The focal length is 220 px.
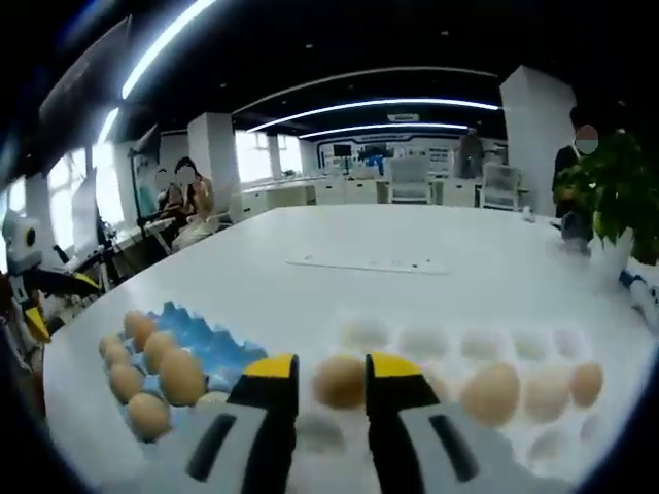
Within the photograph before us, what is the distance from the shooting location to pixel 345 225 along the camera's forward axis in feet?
2.060

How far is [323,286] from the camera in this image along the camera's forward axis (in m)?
0.322

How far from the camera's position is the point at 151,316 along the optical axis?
0.213 m

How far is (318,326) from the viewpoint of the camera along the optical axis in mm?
239

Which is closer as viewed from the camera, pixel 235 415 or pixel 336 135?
pixel 235 415

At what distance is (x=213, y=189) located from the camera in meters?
1.820

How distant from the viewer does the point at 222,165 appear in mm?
3614

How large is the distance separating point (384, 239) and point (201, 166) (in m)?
4.287

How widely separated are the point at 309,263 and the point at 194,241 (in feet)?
5.789

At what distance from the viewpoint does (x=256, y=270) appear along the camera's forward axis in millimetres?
401

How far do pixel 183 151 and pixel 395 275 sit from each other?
5.265 metres

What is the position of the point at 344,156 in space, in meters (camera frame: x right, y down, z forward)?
(0.315, -2.556, 5.244)

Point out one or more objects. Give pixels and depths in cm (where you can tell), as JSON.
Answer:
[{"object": "egg", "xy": [339, 381], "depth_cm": 11.9}, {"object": "white tray", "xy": [535, 448]}]

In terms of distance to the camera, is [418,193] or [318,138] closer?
[418,193]

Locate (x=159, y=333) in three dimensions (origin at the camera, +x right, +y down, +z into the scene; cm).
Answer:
(-16.6, 7.6, 14.7)

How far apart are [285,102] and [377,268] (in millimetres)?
4869

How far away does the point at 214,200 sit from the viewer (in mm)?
1844

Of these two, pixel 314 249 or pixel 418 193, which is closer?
pixel 314 249
